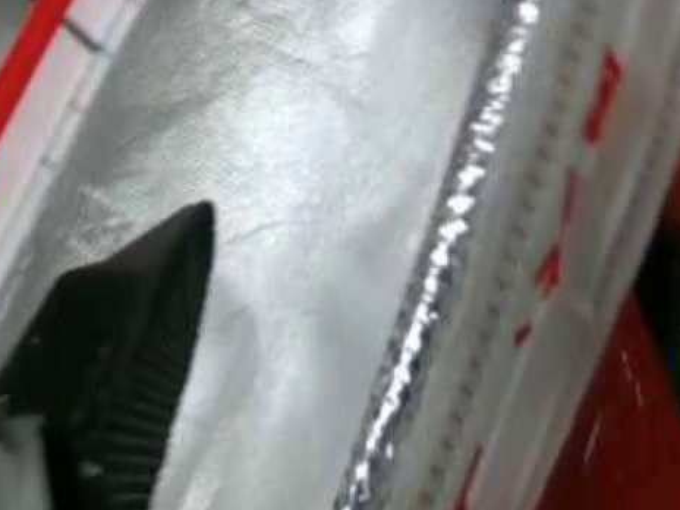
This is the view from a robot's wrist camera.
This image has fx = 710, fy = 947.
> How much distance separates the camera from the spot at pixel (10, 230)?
I'd say 23.5cm.
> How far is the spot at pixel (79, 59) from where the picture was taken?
It's 23.2cm away.
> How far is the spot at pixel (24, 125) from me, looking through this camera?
Close to 23.1cm.
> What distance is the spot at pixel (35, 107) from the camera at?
I'd estimate 23.1cm.
